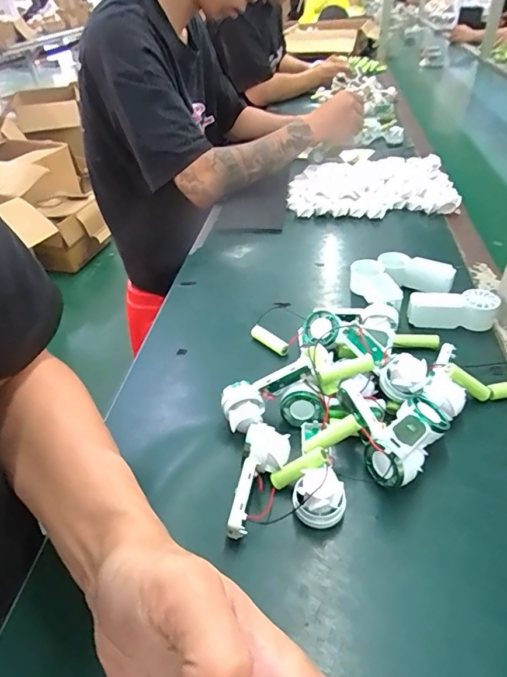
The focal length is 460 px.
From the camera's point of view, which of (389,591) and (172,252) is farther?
(172,252)

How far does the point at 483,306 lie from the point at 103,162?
2.832 feet

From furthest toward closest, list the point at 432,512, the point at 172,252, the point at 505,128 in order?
1. the point at 505,128
2. the point at 172,252
3. the point at 432,512

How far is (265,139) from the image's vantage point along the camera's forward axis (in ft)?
2.995

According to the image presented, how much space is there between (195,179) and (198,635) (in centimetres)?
82.2

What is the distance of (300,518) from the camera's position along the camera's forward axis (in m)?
0.361

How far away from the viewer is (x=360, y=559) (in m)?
0.343

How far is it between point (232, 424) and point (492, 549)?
22.6cm

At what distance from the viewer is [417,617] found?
1.037ft

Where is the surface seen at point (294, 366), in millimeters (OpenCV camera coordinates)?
(38, 25, 422)

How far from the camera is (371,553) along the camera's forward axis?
0.346m

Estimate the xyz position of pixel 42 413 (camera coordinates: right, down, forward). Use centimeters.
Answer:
(-15.1, 5.4, 33.0)

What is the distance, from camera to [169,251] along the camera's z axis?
1.125 metres

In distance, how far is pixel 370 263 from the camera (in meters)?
0.625

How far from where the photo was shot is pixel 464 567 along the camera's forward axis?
33.5cm

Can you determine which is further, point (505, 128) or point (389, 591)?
point (505, 128)

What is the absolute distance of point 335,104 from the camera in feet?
3.351

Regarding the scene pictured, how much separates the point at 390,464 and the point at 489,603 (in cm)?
10.9

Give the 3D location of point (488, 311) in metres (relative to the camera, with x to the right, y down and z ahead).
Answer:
(0.268, -0.030, 0.527)

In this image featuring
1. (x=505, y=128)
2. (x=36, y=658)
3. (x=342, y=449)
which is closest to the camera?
(x=36, y=658)

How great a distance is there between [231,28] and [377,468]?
172.4 cm

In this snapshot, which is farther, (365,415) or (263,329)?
(263,329)

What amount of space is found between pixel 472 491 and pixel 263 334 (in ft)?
0.874
